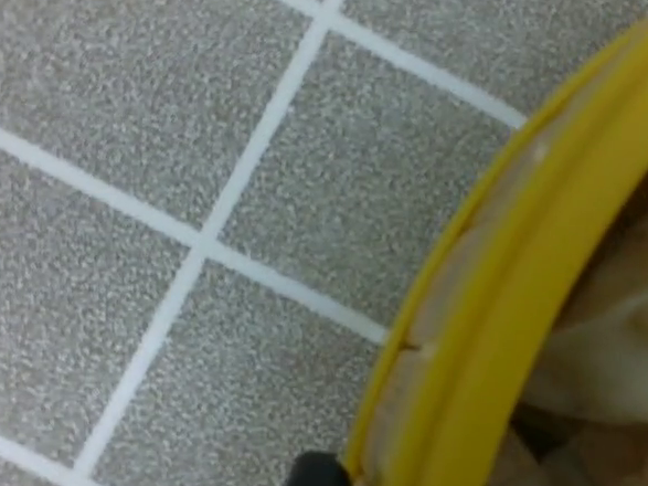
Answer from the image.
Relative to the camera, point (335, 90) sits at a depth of 5.9 in.
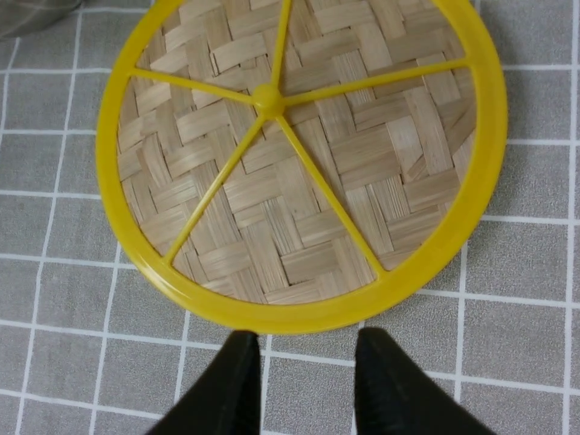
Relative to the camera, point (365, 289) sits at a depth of 10.1 in.
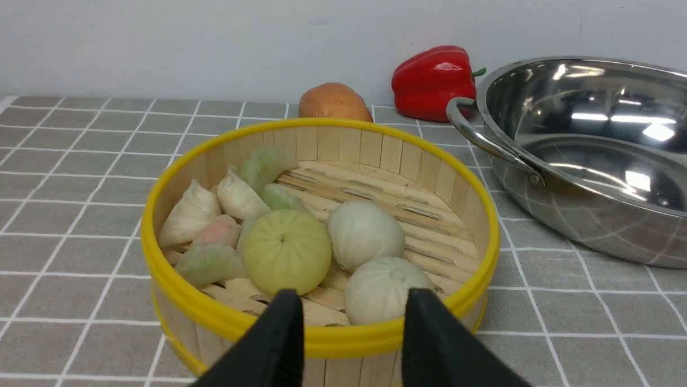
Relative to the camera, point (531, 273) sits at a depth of 14.5 in.
